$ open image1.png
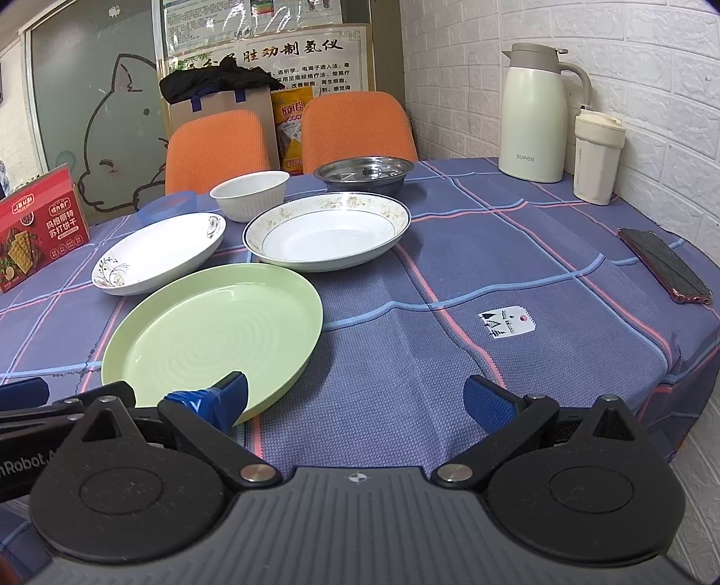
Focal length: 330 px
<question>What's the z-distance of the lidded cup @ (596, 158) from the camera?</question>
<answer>That's 388 mm.</answer>
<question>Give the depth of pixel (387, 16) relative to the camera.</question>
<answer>It's 1100 mm away.</answer>
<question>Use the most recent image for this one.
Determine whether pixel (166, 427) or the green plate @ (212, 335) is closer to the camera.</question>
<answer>It looks like pixel (166, 427) is nearer.</answer>
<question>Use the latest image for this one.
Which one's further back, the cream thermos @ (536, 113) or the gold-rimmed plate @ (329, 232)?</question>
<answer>I think the cream thermos.</answer>
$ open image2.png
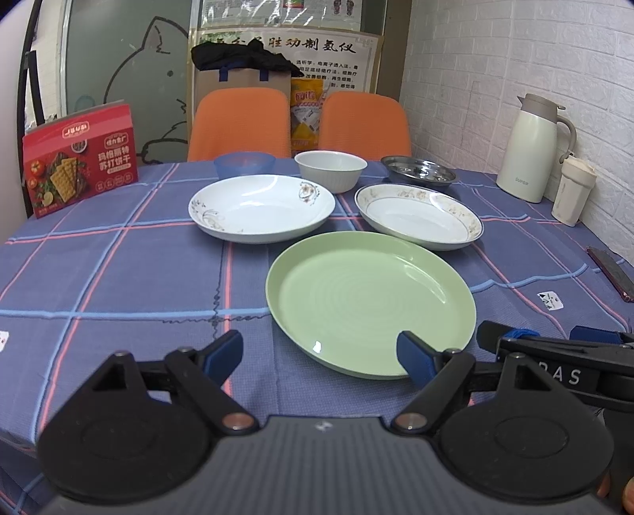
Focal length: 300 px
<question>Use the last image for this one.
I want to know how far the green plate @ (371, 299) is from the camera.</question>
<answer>Roughly 258 mm from the viewpoint.</answer>
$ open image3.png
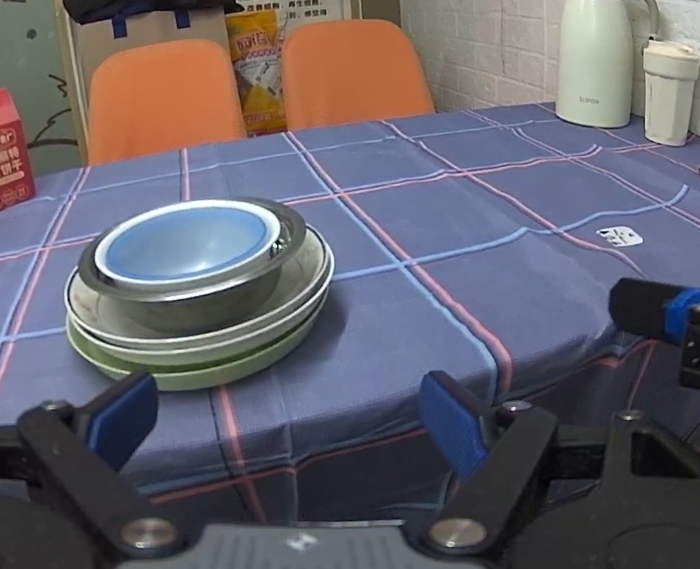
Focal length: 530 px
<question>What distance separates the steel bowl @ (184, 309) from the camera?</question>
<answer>Looks like 272 mm.</answer>
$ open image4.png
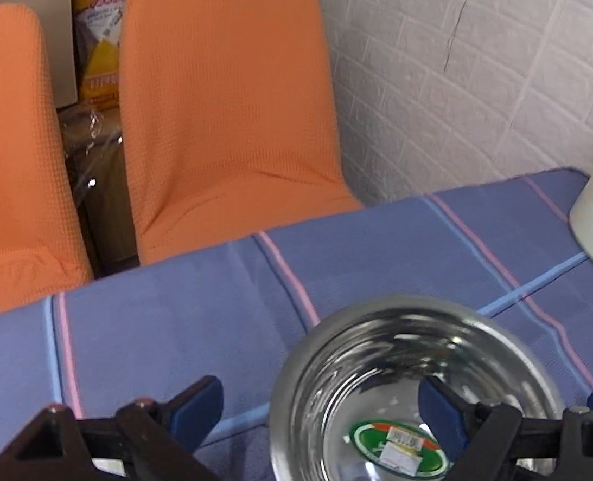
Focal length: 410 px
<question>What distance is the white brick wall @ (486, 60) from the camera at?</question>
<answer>Estimated at 530 mm.</answer>
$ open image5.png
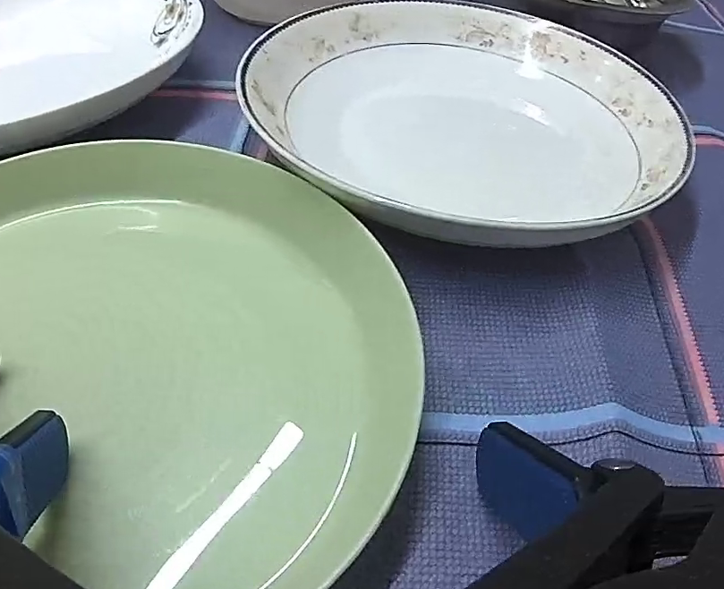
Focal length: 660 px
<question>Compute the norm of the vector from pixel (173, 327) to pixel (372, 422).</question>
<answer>They're about 65 mm apart.</answer>
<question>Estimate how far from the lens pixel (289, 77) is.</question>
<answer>About 261 mm.</answer>
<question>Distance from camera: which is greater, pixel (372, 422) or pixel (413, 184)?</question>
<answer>It's pixel (413, 184).</answer>
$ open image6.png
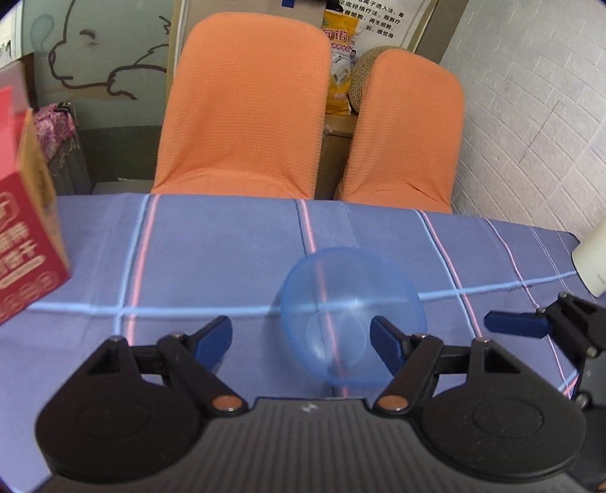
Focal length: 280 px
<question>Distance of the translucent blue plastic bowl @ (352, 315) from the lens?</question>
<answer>About 215 mm from the camera.</answer>
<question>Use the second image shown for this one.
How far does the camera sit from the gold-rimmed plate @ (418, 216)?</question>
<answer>It's 407 mm away.</answer>
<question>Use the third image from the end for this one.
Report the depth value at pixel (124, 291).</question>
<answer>It's roughly 235 mm from the lens.</answer>
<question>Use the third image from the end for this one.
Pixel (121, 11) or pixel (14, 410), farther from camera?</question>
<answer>It's pixel (121, 11).</answer>
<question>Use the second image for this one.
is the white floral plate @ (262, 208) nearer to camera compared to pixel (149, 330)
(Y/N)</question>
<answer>N</answer>
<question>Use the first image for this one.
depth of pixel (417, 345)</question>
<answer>Somewhere near 219 mm.</answer>
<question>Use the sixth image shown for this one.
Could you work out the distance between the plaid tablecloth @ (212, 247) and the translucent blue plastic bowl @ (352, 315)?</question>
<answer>It's about 125 mm.</answer>
